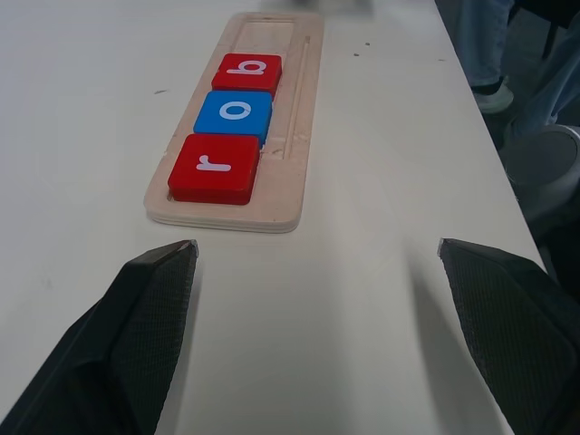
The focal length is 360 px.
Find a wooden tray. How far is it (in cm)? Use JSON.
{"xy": [293, 36], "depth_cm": 21.5}
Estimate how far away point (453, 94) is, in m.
0.184
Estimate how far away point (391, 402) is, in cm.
9.8
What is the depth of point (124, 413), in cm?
6.4
